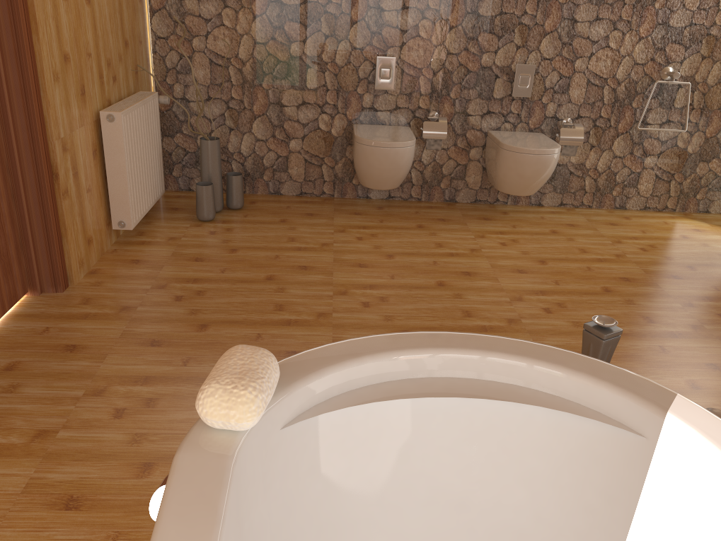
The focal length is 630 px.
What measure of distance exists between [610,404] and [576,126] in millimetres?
3303

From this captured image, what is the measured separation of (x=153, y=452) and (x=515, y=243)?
245 centimetres

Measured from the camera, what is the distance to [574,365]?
1.12 meters

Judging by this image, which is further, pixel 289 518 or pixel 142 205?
pixel 142 205

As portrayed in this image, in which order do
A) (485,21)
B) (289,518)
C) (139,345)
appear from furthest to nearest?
1. (485,21)
2. (139,345)
3. (289,518)

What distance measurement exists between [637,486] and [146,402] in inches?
61.5

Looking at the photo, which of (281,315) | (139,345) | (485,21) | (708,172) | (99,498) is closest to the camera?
(99,498)

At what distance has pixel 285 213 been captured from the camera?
3.93 m

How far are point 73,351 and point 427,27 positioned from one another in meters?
2.76

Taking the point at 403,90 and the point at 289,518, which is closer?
the point at 289,518

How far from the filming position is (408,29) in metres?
3.84

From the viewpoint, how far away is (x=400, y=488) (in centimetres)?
120

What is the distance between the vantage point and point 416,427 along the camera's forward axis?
1.18 meters

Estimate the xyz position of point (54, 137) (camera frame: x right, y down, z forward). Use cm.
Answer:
(-126, -55, 258)

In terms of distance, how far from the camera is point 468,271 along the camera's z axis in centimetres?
323

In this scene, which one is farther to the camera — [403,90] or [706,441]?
[403,90]

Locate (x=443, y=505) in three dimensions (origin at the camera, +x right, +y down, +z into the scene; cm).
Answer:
(16, 46, 122)

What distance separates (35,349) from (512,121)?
3088 mm

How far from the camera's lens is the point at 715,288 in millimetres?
3210

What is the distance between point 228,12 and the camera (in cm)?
377

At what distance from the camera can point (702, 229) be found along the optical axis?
4.09 meters

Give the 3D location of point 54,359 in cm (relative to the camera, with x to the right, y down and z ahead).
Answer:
(-112, 32, 229)

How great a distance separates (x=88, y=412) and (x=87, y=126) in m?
1.50
